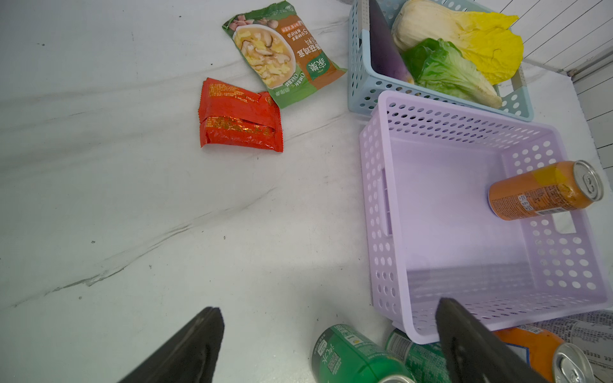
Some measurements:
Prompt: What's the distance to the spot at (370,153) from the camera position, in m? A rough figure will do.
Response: About 0.29 m.

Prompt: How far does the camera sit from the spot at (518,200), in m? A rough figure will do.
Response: About 0.32 m.

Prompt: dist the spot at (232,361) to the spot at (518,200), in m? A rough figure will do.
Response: About 0.43 m.

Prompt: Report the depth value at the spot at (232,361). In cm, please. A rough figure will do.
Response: About 22 cm.

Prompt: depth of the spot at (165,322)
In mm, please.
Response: About 210 mm.

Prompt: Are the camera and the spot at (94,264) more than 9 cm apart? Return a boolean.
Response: True

